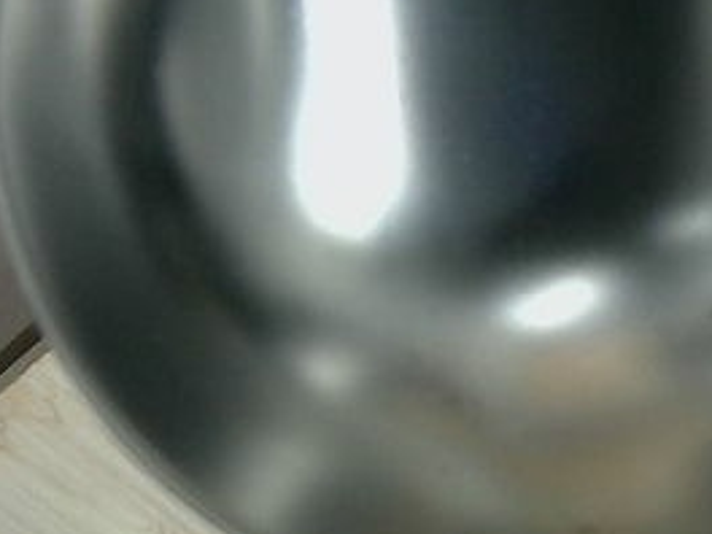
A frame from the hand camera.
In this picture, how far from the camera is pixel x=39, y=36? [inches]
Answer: Around 4.5 inches.
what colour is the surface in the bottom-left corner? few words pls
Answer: pale cream or beige
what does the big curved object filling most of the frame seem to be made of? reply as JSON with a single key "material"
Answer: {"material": "metal"}
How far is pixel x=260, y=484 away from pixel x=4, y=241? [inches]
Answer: It comes to 11.0 inches.
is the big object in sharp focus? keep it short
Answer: no, it's quite blurry
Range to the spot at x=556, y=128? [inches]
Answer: It's 4.5 inches away.
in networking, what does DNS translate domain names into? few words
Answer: IP addresses
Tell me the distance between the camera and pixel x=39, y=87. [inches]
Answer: Depth: 4.4 inches.
